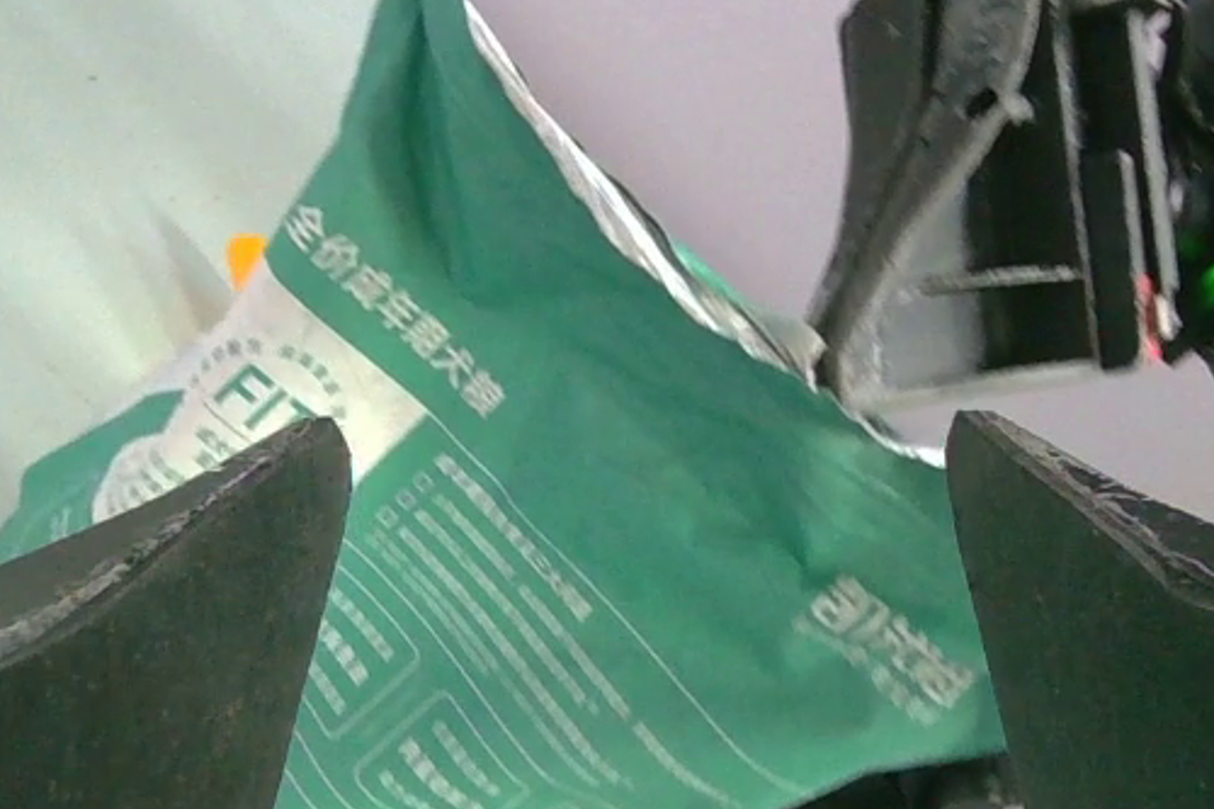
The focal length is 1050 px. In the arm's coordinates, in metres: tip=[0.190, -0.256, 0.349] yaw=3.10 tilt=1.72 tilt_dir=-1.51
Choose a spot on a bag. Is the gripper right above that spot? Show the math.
Bag: at (651, 628)
Spot straight below the gripper: (313, 787)
Gap right in the image: about 0.041 m
Gap up in the image: about 0.018 m
Image right, in the arm's axes = (cos(yaw), sin(yaw)) = (cos(3.10), sin(3.10)) = (-0.999, 0.042)
Image up, in the arm's axes = (-sin(yaw), cos(yaw)) = (-0.042, -0.999)
Move = gap right * image right + gap up * image up = 0.041 * (-0.999, 0.042) + 0.018 * (-0.042, -0.999) = (-0.042, -0.016) m
New position = tip + move = (0.190, -0.256) + (-0.042, -0.016) = (0.148, -0.272) m
Distance to move = sqrt((-0.042)^2 + (-0.016)^2) = 0.045 m
Lined up (within 0.02 m)? 0.045 >= 0.02, so no
